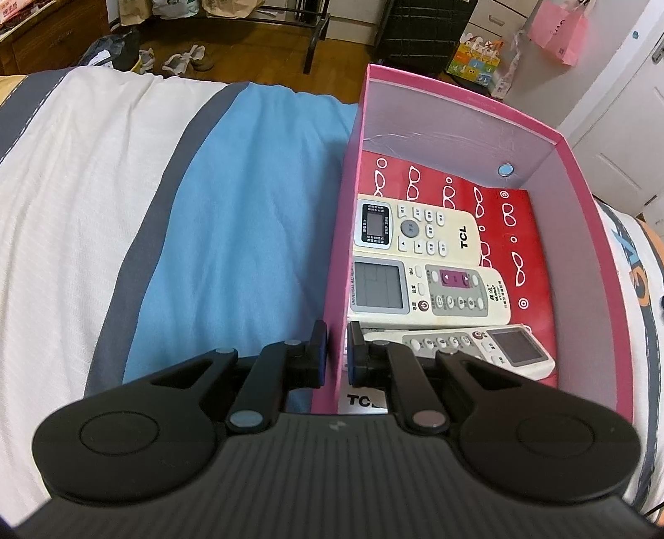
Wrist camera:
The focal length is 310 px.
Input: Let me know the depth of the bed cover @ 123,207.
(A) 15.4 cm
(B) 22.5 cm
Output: (B) 22.5 cm
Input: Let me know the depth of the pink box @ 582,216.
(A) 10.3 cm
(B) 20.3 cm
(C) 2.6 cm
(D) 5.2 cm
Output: (B) 20.3 cm
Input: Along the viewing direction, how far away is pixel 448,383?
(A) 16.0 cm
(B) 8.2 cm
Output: (B) 8.2 cm
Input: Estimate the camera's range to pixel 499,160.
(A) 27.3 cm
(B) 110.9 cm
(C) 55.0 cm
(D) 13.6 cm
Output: (A) 27.3 cm
